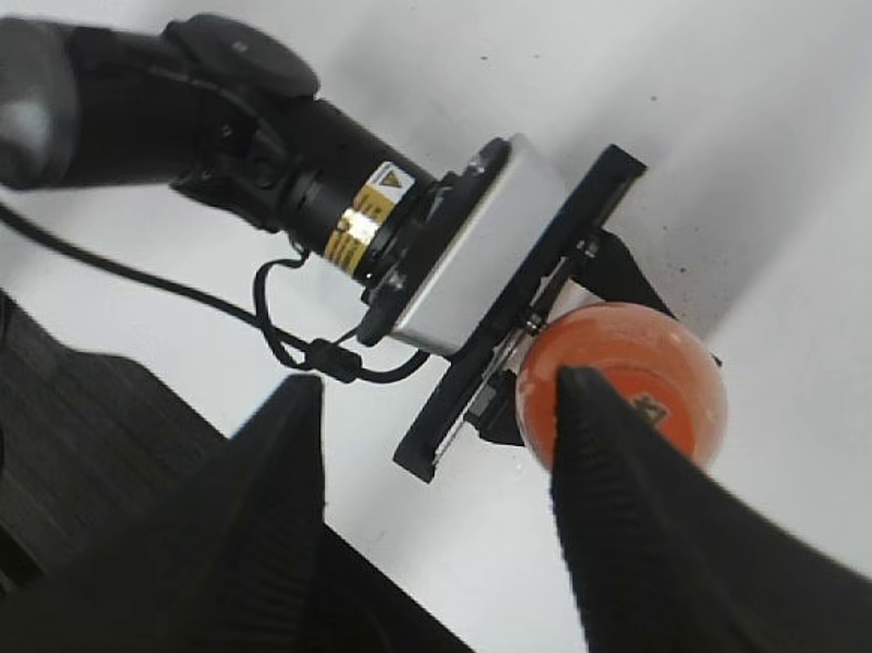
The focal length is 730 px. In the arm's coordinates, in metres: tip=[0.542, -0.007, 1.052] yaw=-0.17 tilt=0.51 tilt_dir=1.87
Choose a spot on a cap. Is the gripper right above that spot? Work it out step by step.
Cap: pixel (639, 373)
Where the gripper would land: (510, 369)
Offset right in the picture ≈ 0.033 m
Offset up in the picture ≈ 0.004 m
Picture right, in the arm's axes = (cos(yaw), sin(yaw)) = (cos(-0.17), sin(-0.17)) = (0.986, -0.169)
Picture up, in the arm's axes = (-sin(yaw), cos(yaw)) = (0.169, 0.986)
Move = offset right * picture right + offset up * picture up = 0.033 * (0.986, -0.169) + 0.004 * (0.169, 0.986) = (0.033, -0.002) m
New position = tip + move = (0.542, -0.007) + (0.033, -0.002) = (0.575, -0.009) m
Distance to move = sqrt(0.033^2 + (-0.002)^2) = 0.033 m
Lined up (within 0.02 m)? 0.033 >= 0.02, so no
